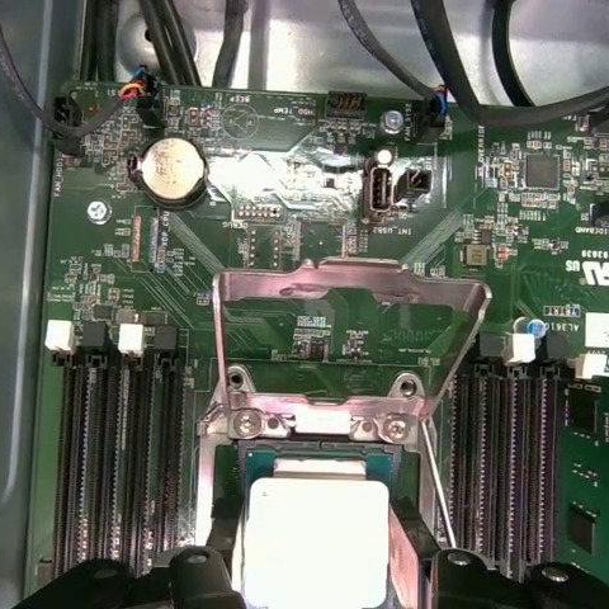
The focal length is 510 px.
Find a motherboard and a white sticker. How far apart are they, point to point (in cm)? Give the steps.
Motherboard: at (553, 368), depth ≈ 15.1 cm
White sticker: at (604, 326), depth ≈ 16.7 cm
Gap across the image ≈ 2.9 cm
Depth gap = 16.7 − 15.1 = 1.6 cm
Total distance = √(gap across the image² + depth gap²) = √(2.9² + 1.6²) = 3.3 cm
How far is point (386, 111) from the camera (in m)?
0.168
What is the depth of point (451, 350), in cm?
16.3
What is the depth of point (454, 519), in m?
0.160
